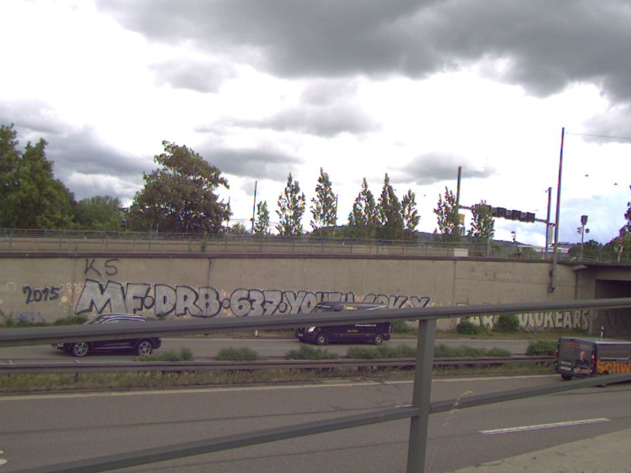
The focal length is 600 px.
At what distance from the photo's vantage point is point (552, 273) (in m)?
58.1

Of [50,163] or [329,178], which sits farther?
[329,178]

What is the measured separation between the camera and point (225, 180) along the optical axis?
48.2 metres

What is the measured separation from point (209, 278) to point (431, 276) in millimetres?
19378

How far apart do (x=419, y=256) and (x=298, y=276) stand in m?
11.5

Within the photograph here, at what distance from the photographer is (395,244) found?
180 ft

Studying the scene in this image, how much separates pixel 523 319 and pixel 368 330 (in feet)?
79.1

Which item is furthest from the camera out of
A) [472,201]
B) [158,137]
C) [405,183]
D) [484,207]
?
[472,201]

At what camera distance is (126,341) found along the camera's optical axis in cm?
2500

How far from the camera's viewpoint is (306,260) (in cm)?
4106

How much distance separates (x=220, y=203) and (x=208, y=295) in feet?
42.2

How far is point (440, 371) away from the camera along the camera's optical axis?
86.1 ft

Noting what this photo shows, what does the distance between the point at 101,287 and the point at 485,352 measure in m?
20.3

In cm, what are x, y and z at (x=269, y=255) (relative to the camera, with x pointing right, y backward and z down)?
(-303, -3932, 122)

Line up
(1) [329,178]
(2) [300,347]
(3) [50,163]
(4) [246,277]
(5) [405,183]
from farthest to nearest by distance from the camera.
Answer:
(5) [405,183] → (1) [329,178] → (3) [50,163] → (4) [246,277] → (2) [300,347]

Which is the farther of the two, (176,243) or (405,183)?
(405,183)

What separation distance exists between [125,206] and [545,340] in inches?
1278

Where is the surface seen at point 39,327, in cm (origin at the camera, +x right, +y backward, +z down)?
(-1370, -2898, 434)

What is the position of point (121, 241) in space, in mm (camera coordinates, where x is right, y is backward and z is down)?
(-13070, -39895, 312)

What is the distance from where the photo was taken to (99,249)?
3251 centimetres

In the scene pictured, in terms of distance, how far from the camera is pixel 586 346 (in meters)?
27.2

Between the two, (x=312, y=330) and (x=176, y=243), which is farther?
(x=176, y=243)

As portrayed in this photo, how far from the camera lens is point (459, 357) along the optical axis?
2895 centimetres
